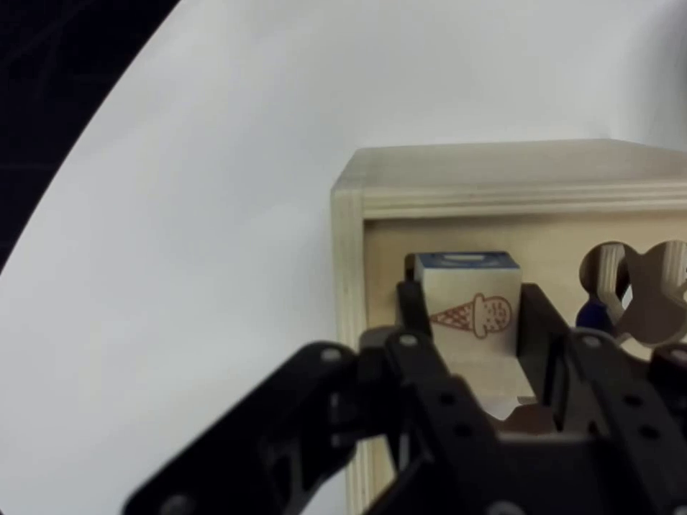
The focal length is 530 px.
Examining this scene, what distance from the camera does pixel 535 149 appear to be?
251mm

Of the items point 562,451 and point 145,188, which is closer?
point 562,451

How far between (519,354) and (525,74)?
17.8cm

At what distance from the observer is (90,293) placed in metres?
0.33

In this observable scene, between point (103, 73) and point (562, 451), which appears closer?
point (562, 451)

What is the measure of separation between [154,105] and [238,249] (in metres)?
0.09

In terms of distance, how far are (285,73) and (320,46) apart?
0.02 m

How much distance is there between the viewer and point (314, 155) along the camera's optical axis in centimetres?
29.7

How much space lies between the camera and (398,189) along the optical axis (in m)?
0.17

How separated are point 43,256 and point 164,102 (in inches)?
4.84

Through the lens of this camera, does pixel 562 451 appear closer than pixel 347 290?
Yes

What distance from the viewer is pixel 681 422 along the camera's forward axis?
0.377ft

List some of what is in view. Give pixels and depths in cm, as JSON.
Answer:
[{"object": "toy box", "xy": [568, 199], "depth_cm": 16.0}, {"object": "white block", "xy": [472, 308], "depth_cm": 16.0}]

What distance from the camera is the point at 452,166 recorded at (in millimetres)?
207

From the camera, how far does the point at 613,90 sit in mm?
275

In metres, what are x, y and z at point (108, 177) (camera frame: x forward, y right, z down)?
(0.311, -0.135, -0.046)

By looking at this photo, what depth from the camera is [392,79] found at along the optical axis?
0.925ft

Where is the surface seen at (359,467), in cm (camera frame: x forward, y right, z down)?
(20.7, 0.6, 8.2)
